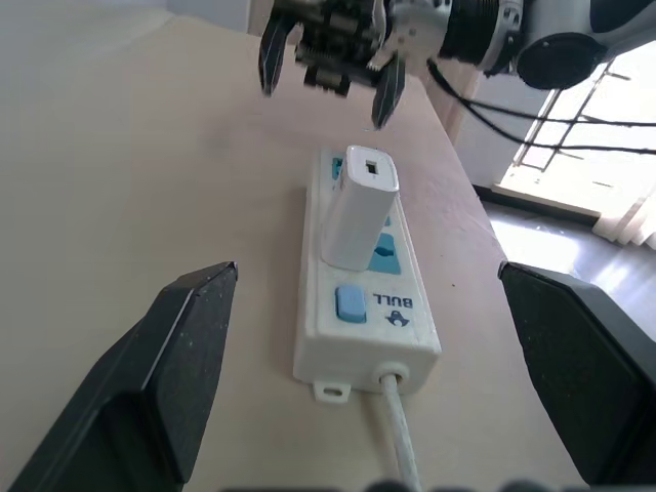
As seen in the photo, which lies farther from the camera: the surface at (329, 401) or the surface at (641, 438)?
surface at (329, 401)
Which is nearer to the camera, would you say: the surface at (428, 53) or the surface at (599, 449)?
surface at (599, 449)
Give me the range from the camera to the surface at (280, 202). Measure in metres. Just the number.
0.289
